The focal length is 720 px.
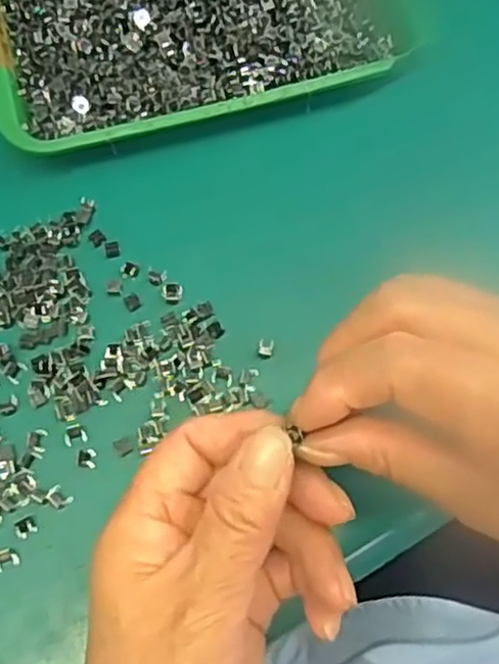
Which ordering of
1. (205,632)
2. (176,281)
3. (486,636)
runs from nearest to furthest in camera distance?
(205,632) → (176,281) → (486,636)

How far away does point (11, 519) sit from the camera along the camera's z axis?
0.285 metres

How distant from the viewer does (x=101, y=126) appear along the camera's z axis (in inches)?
13.03

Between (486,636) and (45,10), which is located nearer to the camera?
(45,10)

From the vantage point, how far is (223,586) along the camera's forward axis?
212 millimetres

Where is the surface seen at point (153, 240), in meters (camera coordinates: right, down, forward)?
(-0.044, -0.042, 0.324)

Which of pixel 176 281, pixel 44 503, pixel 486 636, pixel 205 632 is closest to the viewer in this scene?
pixel 205 632

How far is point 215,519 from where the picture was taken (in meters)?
0.218

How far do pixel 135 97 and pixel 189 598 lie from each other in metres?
0.227

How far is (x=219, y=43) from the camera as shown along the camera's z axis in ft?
1.097

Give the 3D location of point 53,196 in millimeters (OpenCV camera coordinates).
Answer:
(-92, -64, 332)

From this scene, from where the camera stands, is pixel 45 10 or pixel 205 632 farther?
pixel 45 10

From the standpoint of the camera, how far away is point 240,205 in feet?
1.087

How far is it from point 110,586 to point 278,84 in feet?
0.770

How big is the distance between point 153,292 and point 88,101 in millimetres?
100

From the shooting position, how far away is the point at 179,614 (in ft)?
0.689

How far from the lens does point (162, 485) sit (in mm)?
236

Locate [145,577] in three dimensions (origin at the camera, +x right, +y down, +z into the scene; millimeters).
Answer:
(-31, 72, 217)

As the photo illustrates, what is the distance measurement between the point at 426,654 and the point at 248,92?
13.95 inches

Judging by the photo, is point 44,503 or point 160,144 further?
point 160,144

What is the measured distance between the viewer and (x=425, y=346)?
0.203 metres

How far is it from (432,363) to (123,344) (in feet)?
0.491

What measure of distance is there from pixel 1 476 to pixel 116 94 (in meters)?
0.180
